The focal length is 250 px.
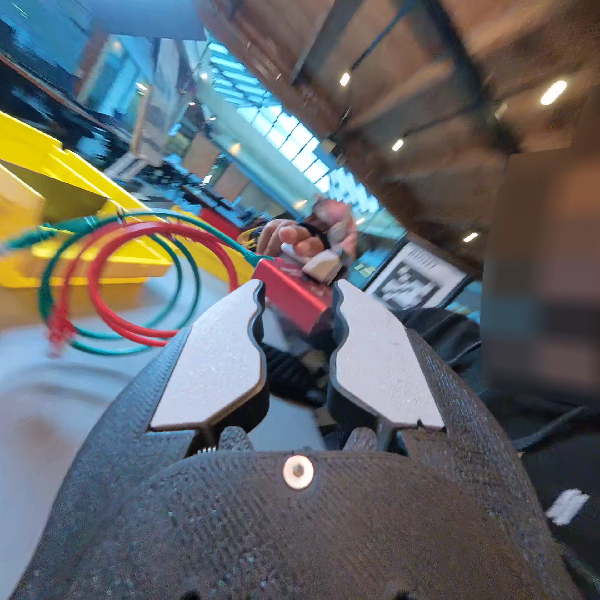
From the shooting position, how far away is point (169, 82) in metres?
1.007

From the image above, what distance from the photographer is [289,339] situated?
2.039 feet

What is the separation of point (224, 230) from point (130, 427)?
5.080 feet

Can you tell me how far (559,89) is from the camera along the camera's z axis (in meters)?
2.190

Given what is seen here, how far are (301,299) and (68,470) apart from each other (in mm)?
182

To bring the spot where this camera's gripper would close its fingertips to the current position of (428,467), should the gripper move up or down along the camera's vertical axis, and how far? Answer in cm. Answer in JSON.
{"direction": "down", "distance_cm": 4.5}

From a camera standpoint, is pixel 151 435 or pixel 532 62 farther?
pixel 532 62

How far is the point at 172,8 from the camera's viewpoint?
49.4cm

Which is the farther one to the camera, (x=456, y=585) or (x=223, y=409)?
(x=223, y=409)

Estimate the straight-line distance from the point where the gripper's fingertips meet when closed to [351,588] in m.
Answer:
0.119

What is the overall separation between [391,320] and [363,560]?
7.1cm

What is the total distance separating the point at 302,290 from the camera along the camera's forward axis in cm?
16.9

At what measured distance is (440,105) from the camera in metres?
3.155

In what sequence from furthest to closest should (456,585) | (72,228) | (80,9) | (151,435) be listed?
(80,9), (72,228), (151,435), (456,585)

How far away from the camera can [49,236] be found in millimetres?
166

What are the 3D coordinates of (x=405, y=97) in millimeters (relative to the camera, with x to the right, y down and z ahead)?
(1281, -2447, 3049)

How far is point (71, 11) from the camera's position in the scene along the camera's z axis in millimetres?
3813

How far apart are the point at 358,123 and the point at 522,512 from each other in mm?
5048

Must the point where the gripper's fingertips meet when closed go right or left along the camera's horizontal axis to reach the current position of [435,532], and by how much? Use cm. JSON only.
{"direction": "right", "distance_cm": 2.3}

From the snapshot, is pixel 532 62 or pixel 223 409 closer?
pixel 223 409

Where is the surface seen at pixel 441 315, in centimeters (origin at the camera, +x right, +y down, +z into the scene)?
(26.2, 2.9, 46.7)

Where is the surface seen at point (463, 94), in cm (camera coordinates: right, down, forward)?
(185.1, -232.1, 284.8)

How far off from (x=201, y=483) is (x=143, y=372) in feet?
0.133

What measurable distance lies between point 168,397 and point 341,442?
1.140 feet

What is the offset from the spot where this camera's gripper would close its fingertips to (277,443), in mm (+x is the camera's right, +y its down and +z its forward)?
(-26, 181, 157)

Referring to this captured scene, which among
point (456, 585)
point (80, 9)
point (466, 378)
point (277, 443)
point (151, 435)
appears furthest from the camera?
point (80, 9)

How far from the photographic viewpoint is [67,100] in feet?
7.588
